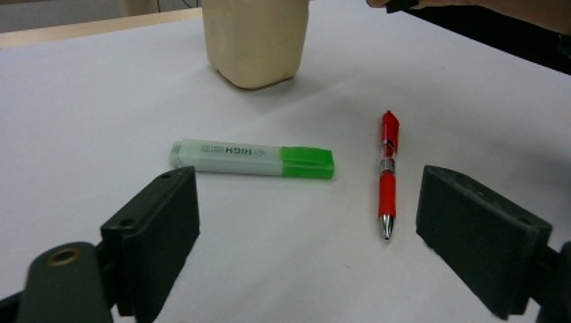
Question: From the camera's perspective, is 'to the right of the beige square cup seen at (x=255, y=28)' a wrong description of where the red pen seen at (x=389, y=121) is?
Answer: no

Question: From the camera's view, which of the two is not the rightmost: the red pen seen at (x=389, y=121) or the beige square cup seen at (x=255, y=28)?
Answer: the beige square cup

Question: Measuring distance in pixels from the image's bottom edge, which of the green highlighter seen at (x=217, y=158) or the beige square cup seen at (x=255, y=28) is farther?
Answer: the beige square cup

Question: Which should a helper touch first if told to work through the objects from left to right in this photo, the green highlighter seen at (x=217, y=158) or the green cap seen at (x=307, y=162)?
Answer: the green highlighter

